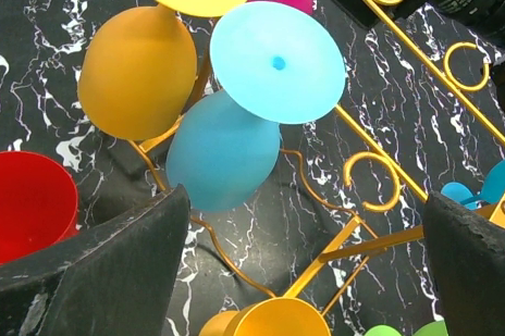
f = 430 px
Prompt: Does the blue cup at (223, 150) lie closer than 8 inches to the tips of the claw?
Response: Yes.

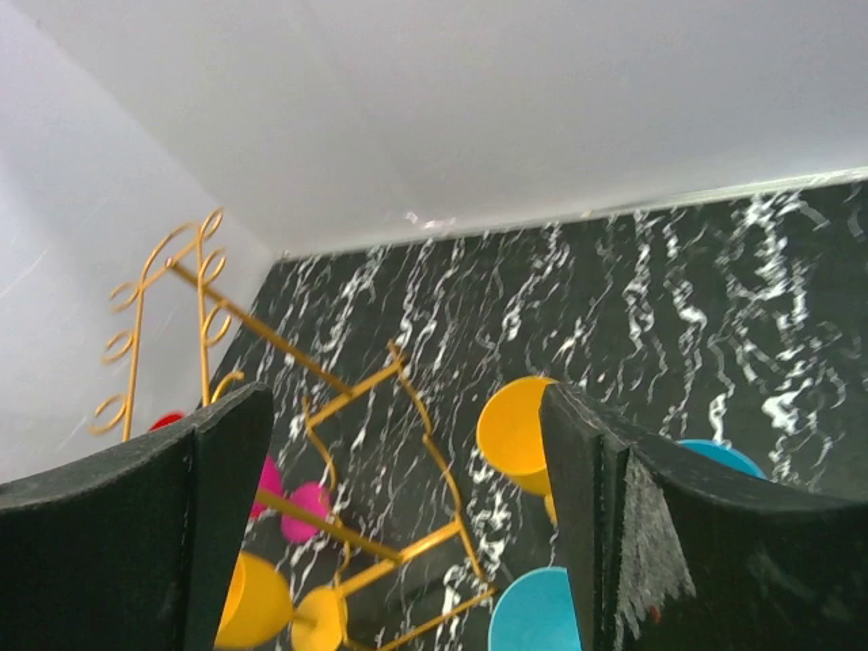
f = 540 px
Prompt: Does the blue cup at (535, 616) lie closer than 5 inches to the tips of the claw?
Response: No.

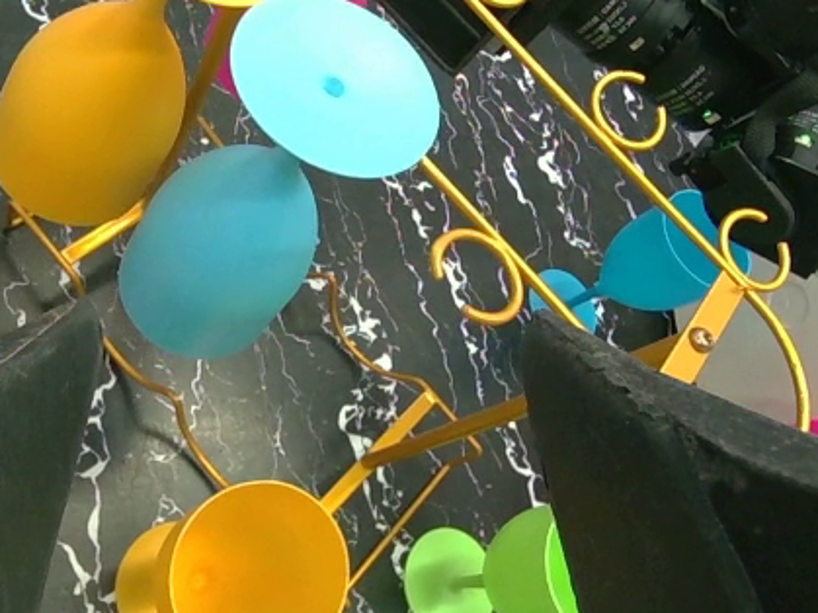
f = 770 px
Prompt: Does the blue cup at (223, 245) lie closer than 3 inches to the tips of the claw?
Response: No.

